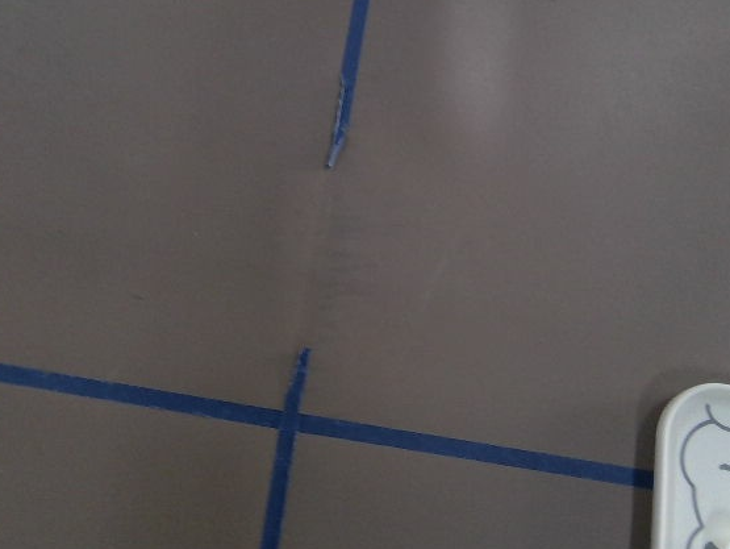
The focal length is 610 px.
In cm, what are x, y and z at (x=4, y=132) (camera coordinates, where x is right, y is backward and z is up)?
(-21.6, -37.3, 8.5)

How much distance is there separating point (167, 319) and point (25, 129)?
0.481 feet

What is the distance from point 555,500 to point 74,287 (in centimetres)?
29.8

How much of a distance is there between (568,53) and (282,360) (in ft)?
0.868

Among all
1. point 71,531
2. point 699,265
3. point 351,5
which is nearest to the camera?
point 71,531

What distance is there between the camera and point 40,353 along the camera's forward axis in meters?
0.348

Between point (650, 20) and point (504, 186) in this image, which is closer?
point (504, 186)

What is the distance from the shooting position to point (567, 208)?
1.215ft

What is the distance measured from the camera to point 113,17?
1.274 feet

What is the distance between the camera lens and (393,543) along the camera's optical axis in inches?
13.10

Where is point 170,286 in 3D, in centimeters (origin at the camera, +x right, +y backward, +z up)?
(-11.2, -35.7, -0.7)

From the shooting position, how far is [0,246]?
0.360m

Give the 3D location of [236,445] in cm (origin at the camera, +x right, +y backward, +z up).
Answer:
(-7.1, -34.1, -9.5)

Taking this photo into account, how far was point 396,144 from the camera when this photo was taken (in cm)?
37.6

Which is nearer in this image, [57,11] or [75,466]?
[75,466]

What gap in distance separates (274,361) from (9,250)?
16.7 cm

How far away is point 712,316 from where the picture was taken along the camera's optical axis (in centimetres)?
35.9

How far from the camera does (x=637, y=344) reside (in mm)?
355

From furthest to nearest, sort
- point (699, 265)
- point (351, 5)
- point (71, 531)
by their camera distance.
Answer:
point (351, 5), point (699, 265), point (71, 531)

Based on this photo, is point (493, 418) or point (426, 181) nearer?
point (493, 418)

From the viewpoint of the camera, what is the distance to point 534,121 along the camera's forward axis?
0.381 meters

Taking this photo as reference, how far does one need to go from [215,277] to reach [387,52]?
0.582ft

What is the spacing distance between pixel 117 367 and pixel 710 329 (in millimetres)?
345
